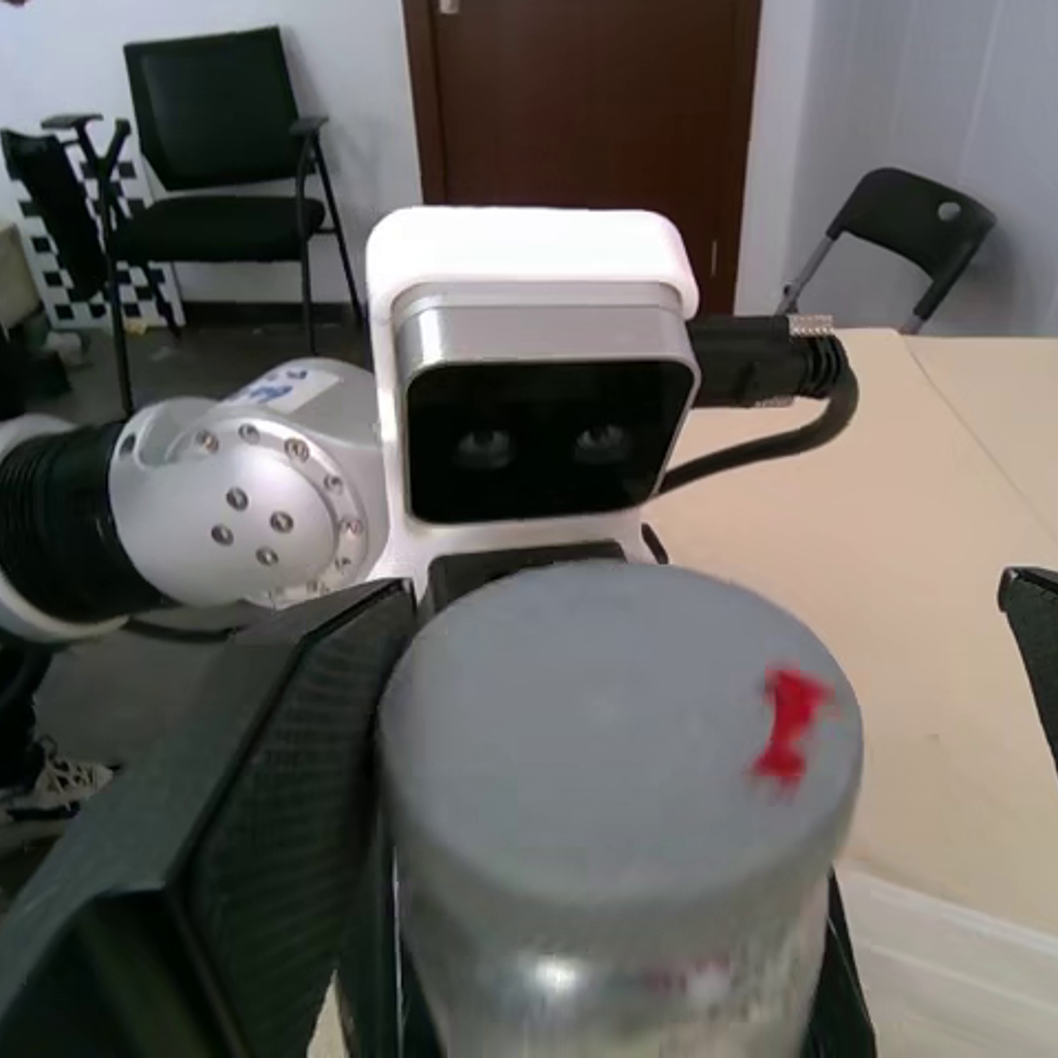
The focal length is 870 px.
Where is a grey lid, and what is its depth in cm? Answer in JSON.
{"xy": [578, 715], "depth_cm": 7.8}
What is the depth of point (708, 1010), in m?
0.070
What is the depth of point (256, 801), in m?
0.061
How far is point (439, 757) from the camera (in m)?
0.076
